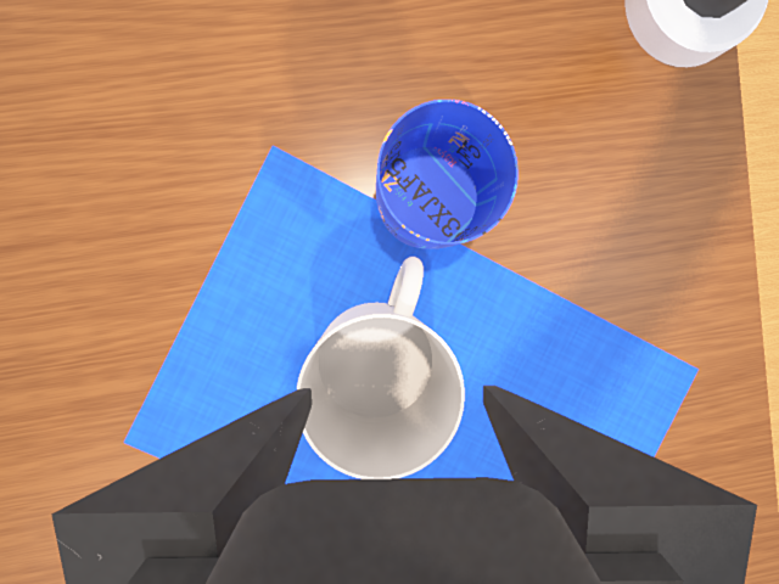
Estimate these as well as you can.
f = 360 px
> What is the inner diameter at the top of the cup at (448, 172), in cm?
7.0
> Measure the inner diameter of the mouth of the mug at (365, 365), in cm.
7.8
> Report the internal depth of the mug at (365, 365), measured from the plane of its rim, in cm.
7.4
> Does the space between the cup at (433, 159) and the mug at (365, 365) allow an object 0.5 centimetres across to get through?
yes
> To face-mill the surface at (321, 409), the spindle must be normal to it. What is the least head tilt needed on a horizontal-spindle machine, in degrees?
0
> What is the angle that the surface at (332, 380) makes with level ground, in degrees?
0
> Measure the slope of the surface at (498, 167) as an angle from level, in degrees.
89
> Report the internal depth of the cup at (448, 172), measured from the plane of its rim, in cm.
5.8
